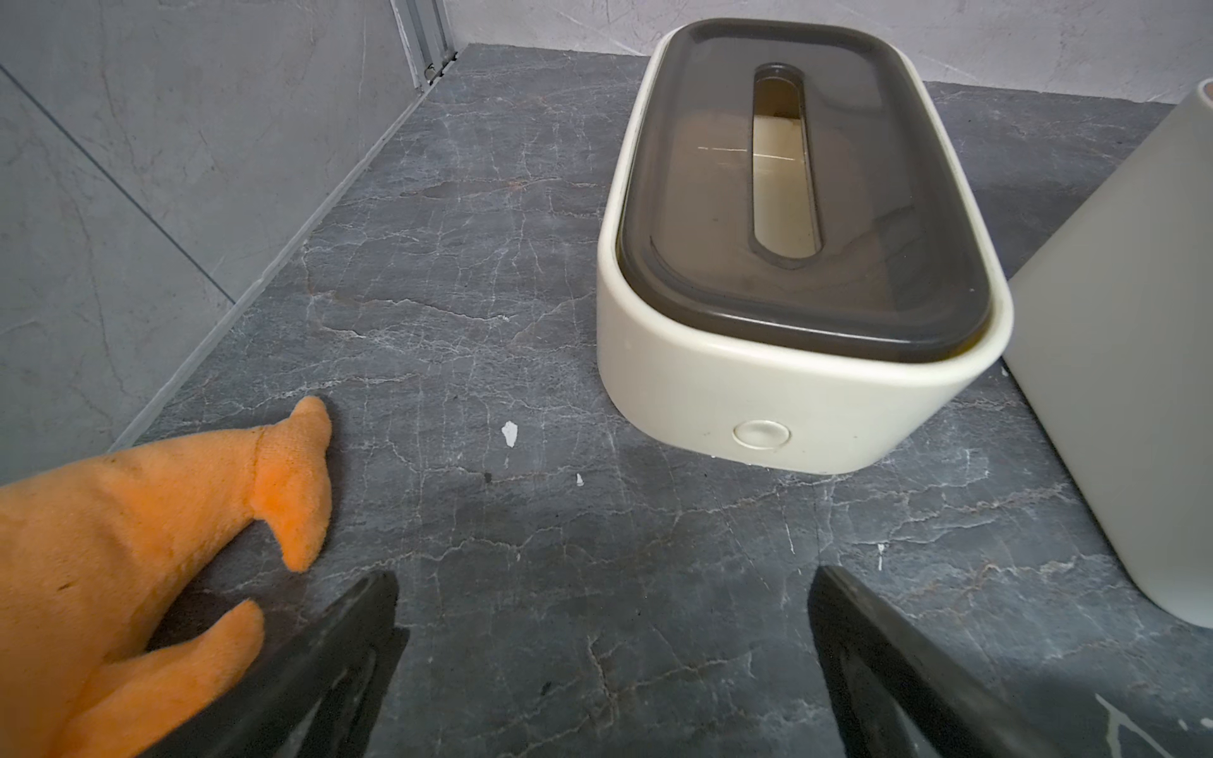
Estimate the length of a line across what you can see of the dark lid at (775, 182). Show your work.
Real size ~ 10.7 cm
Opposite edges: (633, 164), (964, 207)
Size in the image = sqrt((964 - 633)**2 + (207 - 164)**2) = 334 px
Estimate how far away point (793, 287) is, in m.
0.122
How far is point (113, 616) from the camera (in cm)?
11.0
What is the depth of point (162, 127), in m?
0.221
